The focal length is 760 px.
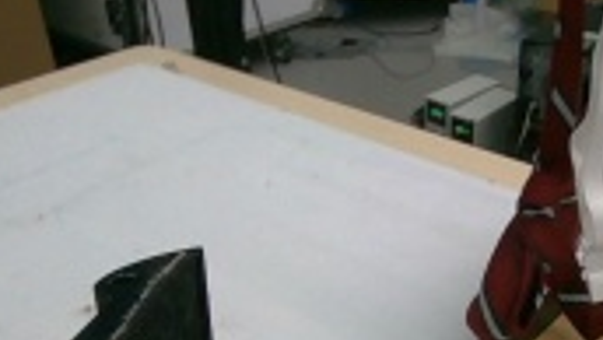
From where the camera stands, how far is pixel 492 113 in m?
1.799

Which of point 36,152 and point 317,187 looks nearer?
point 317,187

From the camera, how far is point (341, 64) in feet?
8.491

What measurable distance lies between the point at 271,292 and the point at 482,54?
2.304 m

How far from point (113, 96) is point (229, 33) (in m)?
0.922

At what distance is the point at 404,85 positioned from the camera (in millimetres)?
2389

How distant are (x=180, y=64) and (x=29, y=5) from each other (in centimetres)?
140.5

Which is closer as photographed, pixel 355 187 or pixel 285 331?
pixel 285 331

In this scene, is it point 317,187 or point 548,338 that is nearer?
point 548,338

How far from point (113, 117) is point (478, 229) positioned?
0.331 meters

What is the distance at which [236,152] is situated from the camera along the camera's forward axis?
57.2cm

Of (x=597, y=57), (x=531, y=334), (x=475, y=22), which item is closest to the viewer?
(x=597, y=57)

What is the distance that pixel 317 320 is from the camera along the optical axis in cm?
38.9

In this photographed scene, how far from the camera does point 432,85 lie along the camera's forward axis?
2378mm

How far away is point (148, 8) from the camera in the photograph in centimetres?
141.2

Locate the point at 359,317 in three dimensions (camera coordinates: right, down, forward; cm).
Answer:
(3.0, 7.6, 38.9)

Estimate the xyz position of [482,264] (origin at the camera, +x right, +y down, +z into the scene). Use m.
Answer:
(0.102, 0.053, 0.418)

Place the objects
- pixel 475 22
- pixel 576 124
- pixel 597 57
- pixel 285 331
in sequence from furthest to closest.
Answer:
1. pixel 475 22
2. pixel 285 331
3. pixel 576 124
4. pixel 597 57

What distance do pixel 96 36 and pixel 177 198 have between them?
6.837ft

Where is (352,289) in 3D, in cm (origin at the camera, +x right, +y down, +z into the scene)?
(2.8, 6.5, 41.0)

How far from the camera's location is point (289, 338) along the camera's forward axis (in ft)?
1.246

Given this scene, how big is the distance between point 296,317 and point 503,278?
5.21 inches

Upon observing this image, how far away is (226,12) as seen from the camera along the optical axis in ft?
5.129
